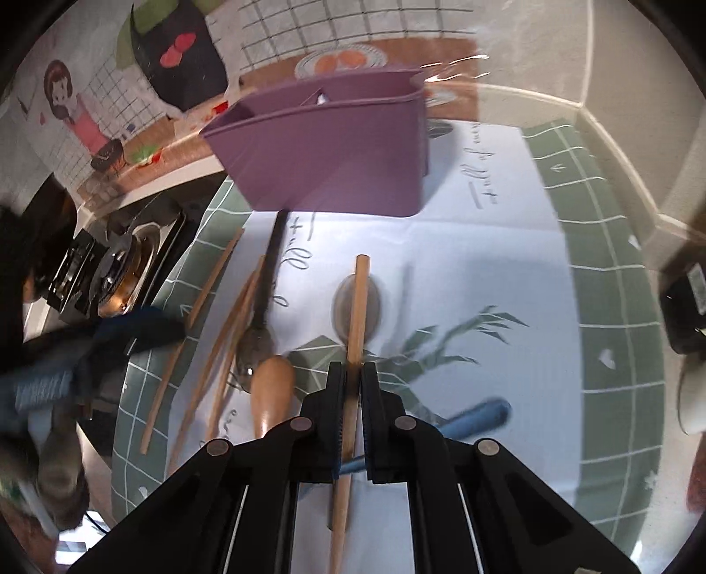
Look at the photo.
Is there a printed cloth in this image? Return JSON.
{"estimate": true}

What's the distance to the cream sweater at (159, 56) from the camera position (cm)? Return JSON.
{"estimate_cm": null}

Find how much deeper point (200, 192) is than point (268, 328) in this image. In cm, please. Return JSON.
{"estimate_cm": 12.4}

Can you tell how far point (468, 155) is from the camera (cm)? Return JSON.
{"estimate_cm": 23.3}

